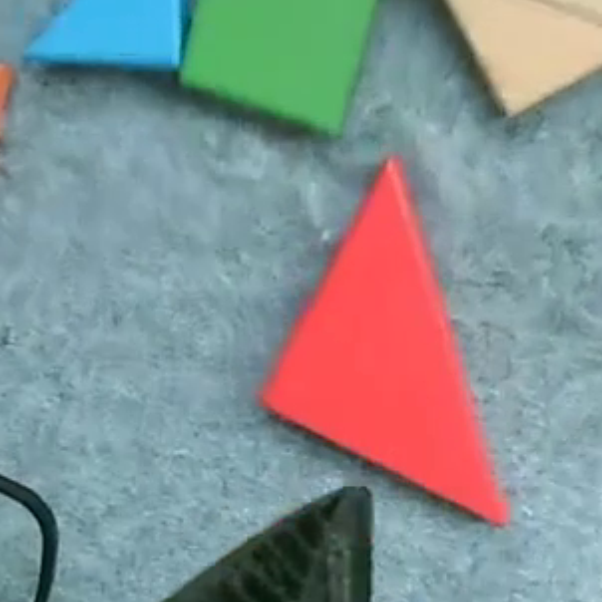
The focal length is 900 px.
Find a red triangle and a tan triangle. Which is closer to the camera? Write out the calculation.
Red triangle: at (369, 373), depth ≈ 21.2 cm
Tan triangle: at (533, 48), depth ≈ 18.7 cm
Depths: 18.7 < 21.2
Closer to the camera: tan triangle
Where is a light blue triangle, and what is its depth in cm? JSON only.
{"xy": [130, 14], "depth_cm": 18.8}
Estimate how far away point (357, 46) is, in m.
0.188
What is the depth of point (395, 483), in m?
0.226
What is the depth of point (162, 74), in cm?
20.0
